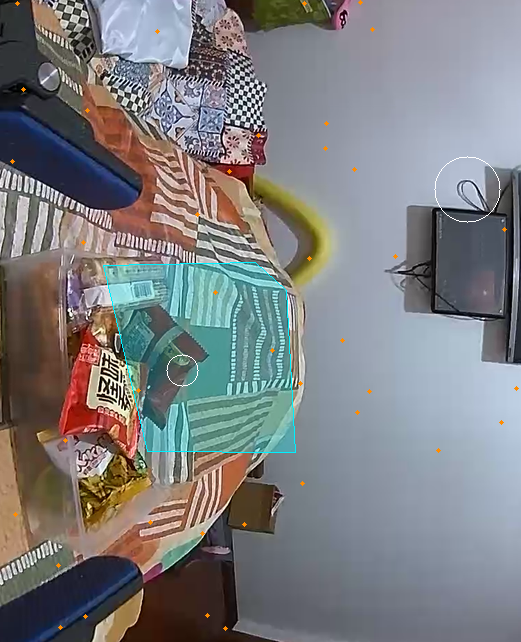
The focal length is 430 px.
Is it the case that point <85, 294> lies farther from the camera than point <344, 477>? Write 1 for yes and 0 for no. 0
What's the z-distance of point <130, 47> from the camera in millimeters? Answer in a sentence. The z-distance from the camera to point <130, 47> is 604 mm.
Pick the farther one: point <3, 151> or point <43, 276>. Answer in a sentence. As for point <3, 151> and point <43, 276>, the farther away is point <43, 276>.
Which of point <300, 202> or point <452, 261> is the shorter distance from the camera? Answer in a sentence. The nearer to the camera, of point <300, 202> and point <452, 261>, is point <452, 261>.
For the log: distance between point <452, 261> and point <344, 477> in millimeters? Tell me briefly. Straight-line distance, point <452, 261> to point <344, 477>: 1018 mm.
